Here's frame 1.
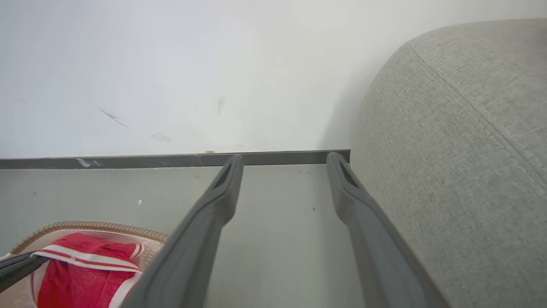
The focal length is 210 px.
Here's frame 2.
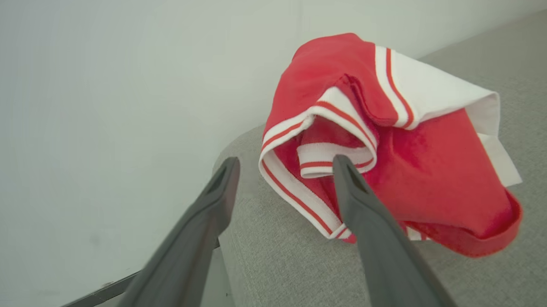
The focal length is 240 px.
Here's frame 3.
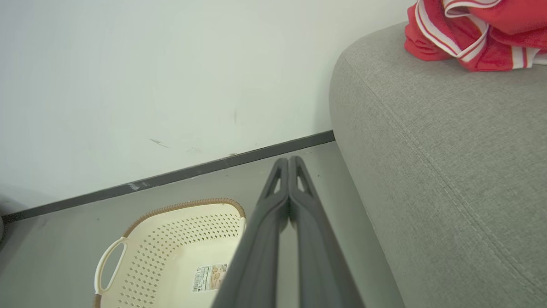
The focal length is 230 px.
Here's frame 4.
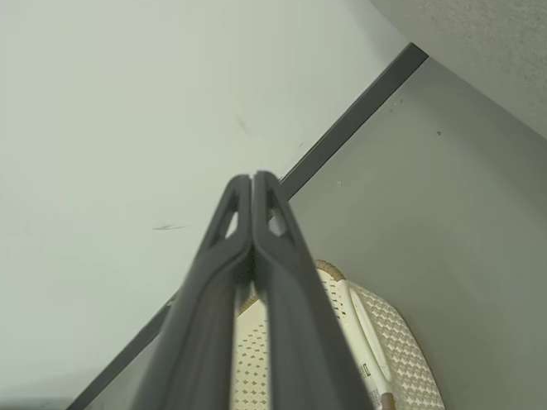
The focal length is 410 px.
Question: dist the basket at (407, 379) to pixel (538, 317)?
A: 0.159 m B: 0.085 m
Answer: A

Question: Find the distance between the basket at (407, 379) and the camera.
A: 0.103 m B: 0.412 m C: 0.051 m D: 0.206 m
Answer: B

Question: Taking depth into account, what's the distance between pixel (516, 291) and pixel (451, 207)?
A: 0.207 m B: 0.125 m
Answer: B

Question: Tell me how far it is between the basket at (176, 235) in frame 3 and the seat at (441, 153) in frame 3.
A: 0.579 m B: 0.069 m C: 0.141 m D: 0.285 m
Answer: A

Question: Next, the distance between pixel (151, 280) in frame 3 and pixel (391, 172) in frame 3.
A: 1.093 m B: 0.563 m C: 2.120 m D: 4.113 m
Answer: B

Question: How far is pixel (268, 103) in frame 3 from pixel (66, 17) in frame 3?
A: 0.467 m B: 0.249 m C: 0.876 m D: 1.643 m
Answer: A

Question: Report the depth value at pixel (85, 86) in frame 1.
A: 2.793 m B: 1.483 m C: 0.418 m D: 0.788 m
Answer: C

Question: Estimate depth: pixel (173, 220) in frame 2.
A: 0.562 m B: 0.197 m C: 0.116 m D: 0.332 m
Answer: A

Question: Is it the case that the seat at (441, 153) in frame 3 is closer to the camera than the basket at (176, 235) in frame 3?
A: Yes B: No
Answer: A

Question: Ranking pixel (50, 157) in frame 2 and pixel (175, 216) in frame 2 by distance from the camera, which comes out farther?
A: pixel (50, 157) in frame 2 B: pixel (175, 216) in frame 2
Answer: B

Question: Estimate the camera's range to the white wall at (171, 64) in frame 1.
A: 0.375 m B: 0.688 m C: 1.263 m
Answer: A

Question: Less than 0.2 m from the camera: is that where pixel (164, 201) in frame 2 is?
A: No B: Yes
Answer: A

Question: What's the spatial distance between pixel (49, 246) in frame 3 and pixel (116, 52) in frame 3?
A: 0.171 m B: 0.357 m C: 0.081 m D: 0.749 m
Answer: D

